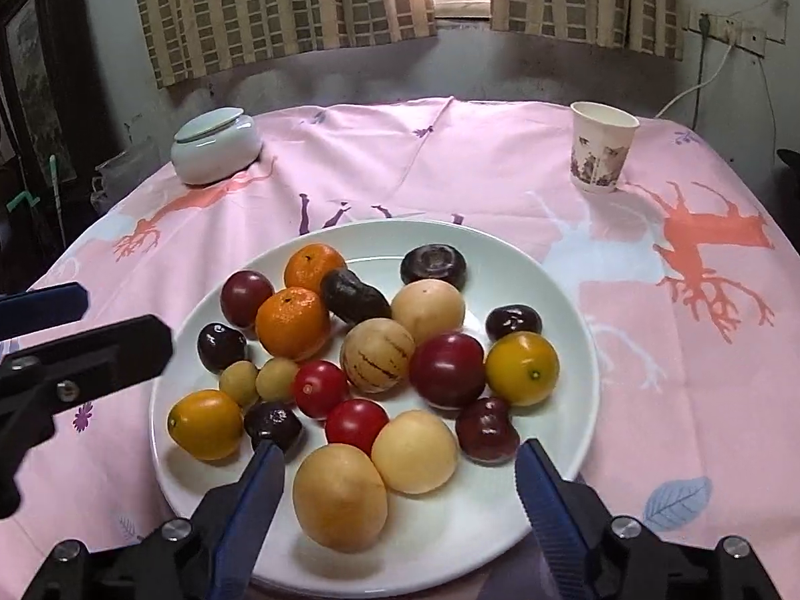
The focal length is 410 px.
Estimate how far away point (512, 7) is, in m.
0.683
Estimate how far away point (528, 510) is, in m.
0.106
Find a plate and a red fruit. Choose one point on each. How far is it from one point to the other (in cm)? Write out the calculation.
Plate: at (439, 536), depth ~ 17.1 cm
Red fruit: at (320, 385), depth ~ 20.2 cm
Difference across the image ~ 8.8 cm
Depth difference = 20.2 - 17.1 = 3.1 cm
Distance = sqrt(difference across the image**2 + depth difference**2) = sqrt(8.8**2 + 3.1**2) = 9.3 cm
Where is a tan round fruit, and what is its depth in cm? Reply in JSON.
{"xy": [339, 491], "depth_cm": 14.9}
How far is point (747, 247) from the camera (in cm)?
27.3
